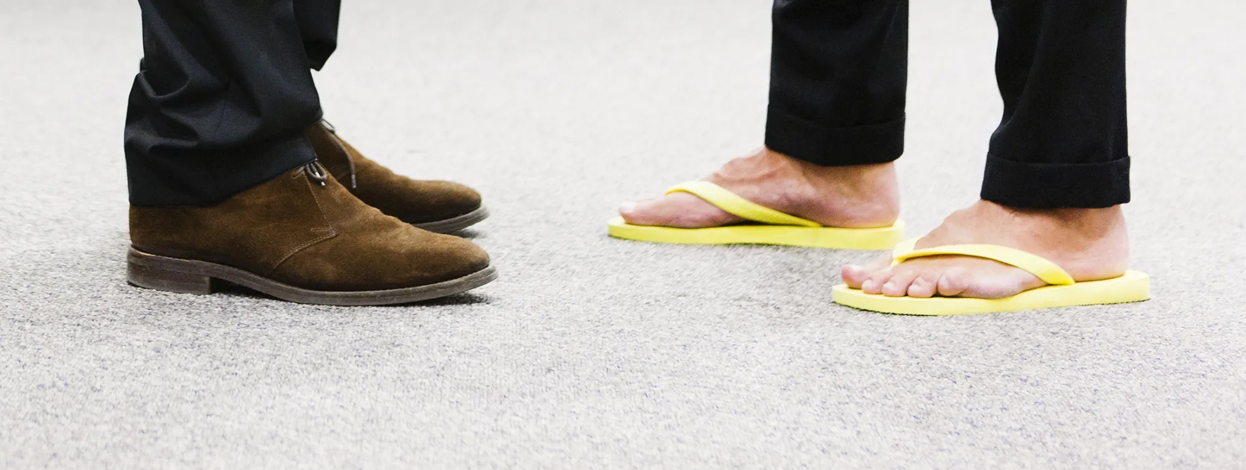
Decide: the shoe sole near (283, 291) or the yellow flip flop near (1019, 301), larger in actual size.
=> shoe sole
Need the brown suede shoe near (300, 246)'s length. [metres]
=> 0.29
teleop here, will the brown suede shoe near (300, 246) fit between the pads at 0.3 meters open? True or false?
=> true
